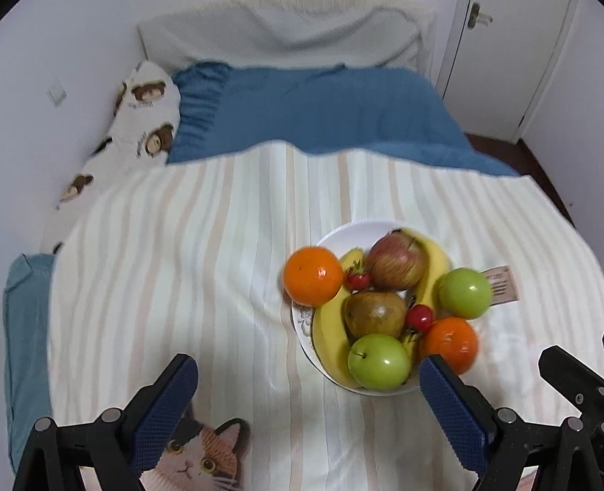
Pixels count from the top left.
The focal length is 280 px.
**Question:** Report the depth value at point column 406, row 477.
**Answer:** 21.3 centimetres

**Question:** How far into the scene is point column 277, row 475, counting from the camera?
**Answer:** 20.9 centimetres

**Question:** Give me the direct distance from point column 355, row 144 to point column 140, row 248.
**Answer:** 81.5 centimetres

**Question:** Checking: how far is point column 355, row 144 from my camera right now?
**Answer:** 94.1 centimetres

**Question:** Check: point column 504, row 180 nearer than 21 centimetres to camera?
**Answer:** no

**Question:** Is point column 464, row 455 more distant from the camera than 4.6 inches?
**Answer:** no

